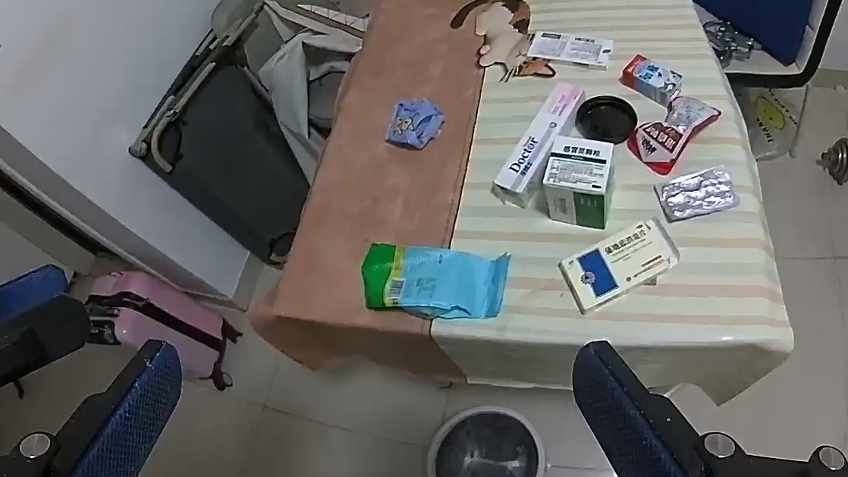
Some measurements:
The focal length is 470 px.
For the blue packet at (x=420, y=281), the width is 91 mm.
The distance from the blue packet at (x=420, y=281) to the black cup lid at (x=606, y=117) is 366 mm.
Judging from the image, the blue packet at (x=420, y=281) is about 180 mm long.
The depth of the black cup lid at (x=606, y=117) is 622 mm.
